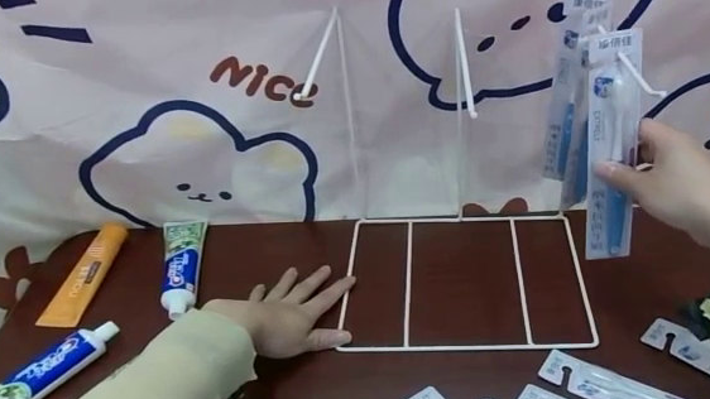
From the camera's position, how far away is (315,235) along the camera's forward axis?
74.5 cm

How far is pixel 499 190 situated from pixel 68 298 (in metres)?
0.500

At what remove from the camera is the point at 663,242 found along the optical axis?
64.8 centimetres

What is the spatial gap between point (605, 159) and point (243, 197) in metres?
0.417

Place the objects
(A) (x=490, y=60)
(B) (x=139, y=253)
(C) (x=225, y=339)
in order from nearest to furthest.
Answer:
(C) (x=225, y=339)
(A) (x=490, y=60)
(B) (x=139, y=253)

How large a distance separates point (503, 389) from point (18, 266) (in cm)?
54.6

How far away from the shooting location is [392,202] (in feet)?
2.416

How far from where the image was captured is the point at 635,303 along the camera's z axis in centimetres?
58.0

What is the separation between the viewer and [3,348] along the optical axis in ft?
2.083

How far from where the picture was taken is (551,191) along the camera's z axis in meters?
0.699

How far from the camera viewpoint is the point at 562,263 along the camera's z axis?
2.096 ft

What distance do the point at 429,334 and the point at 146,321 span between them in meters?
0.281

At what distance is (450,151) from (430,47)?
5.79 inches

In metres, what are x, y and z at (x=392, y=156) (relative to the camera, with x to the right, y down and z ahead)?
(0.045, -0.055, 0.711)

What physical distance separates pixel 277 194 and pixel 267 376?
0.795ft

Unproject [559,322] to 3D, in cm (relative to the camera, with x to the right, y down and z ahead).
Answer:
(20.3, 13.6, 57.6)

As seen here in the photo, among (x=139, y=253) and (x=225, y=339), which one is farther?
(x=139, y=253)

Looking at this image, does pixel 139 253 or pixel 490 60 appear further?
pixel 139 253

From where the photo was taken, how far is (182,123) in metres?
0.637

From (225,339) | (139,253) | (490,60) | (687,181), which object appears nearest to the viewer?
(687,181)

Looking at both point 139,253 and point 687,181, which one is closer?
point 687,181

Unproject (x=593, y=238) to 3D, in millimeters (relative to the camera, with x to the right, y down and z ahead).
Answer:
(216, 39, 526)

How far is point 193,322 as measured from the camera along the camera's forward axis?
475 millimetres
